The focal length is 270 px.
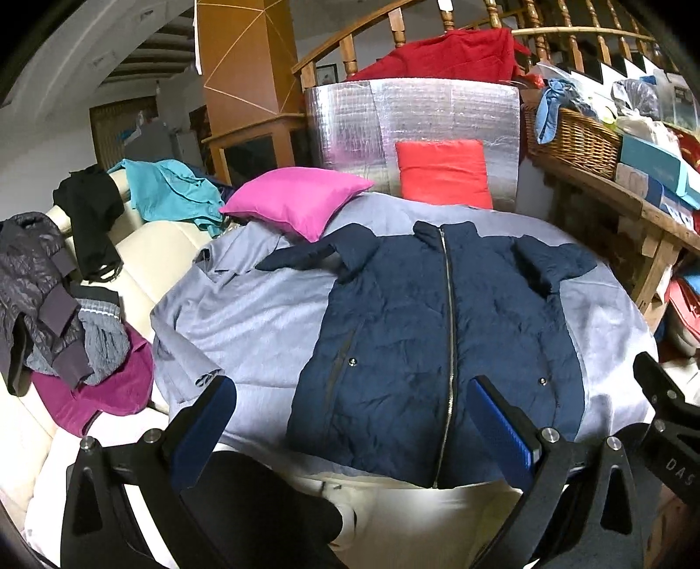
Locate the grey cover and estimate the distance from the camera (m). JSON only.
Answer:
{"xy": [245, 315], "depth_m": 0.563}

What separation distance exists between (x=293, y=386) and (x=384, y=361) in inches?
5.94

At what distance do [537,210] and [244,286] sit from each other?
4.608 ft

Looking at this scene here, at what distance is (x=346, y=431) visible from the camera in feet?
1.15

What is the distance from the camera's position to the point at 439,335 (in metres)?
0.43

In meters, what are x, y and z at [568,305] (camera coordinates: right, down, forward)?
(0.473, 0.010, 0.441)

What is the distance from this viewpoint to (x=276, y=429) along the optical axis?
0.36 m

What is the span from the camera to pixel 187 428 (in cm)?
6.9

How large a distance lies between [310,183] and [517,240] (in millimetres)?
628

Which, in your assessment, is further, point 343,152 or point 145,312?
point 343,152

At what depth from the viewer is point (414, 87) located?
0.90m

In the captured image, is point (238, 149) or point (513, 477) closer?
point (513, 477)

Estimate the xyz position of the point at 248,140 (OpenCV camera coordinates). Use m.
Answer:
(-0.459, -0.726, 1.002)

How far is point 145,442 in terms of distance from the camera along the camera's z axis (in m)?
0.06

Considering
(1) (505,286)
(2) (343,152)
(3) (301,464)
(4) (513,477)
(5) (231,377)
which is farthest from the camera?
(2) (343,152)

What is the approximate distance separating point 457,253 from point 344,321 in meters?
0.34

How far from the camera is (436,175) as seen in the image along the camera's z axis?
1.01 m

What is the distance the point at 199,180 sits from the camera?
880 millimetres
